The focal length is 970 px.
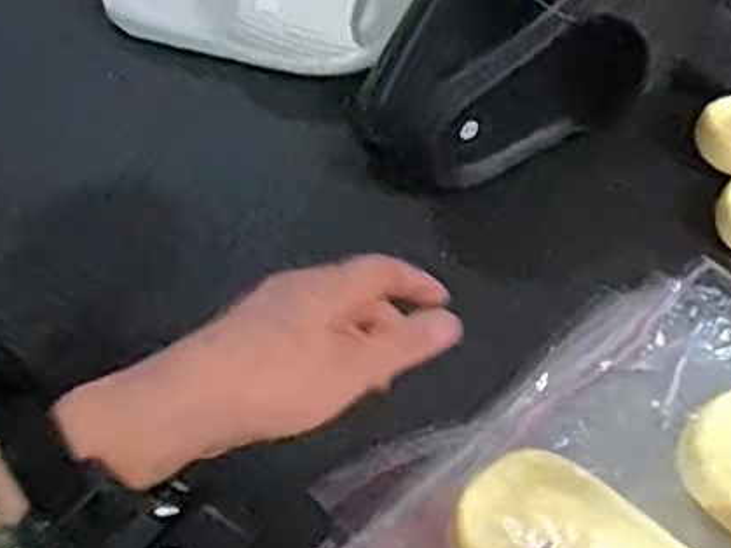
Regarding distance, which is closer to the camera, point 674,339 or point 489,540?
point 489,540

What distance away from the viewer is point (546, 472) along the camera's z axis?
0.460 meters

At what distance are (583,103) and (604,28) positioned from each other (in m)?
0.051

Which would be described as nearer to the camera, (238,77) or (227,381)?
(227,381)

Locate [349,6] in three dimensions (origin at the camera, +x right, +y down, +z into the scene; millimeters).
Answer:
(-9, -195, 734)

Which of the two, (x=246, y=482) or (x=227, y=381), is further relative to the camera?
(x=246, y=482)

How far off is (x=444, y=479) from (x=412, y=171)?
0.222 m

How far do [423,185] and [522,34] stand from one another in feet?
0.383

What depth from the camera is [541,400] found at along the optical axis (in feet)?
1.710

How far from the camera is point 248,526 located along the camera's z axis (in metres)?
0.584

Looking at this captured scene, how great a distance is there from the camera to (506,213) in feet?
2.153

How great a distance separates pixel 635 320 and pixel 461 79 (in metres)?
0.199

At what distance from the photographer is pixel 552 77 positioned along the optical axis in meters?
0.636

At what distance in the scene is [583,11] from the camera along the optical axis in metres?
0.625

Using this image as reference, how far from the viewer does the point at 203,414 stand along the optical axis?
379mm

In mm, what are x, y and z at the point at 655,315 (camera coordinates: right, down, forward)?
(168, 23, 544)

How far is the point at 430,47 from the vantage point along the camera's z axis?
2.189ft

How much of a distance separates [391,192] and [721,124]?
0.772 ft

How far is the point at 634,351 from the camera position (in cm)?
53.4

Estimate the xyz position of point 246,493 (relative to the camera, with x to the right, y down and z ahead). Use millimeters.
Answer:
(-68, 129, 588)

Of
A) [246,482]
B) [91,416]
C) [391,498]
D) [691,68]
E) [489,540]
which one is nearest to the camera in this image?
[91,416]

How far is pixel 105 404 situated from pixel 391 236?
0.981 ft

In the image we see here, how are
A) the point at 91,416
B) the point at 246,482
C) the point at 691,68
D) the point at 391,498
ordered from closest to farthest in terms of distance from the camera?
the point at 91,416
the point at 391,498
the point at 246,482
the point at 691,68
